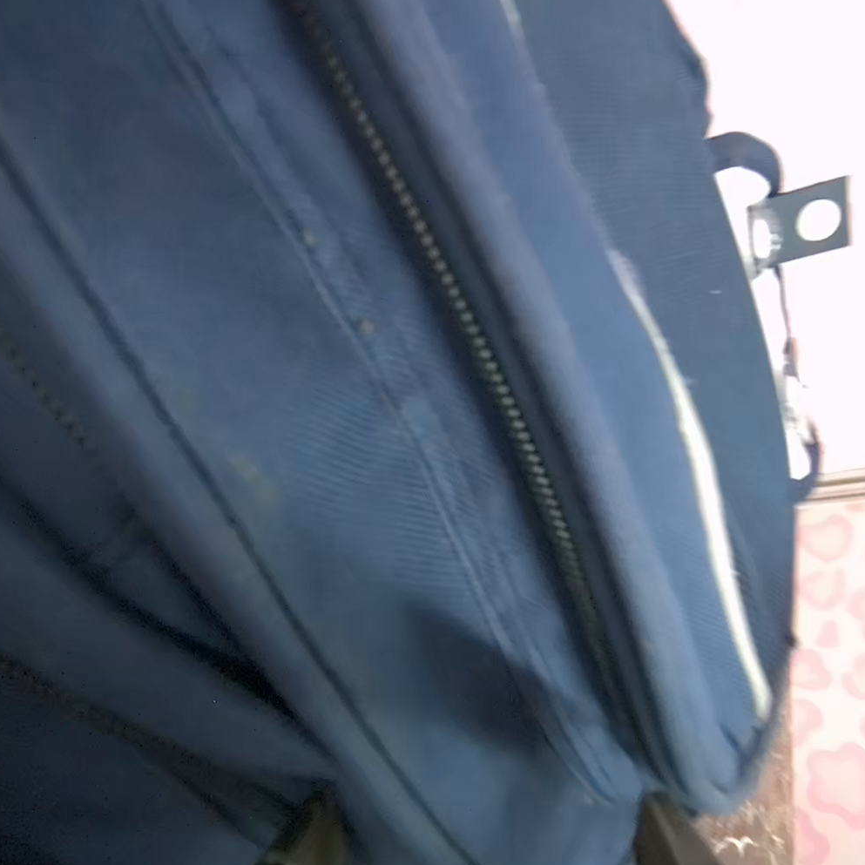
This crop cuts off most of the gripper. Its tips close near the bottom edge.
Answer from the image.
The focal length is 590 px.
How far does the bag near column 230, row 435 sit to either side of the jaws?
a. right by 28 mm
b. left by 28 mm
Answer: b.
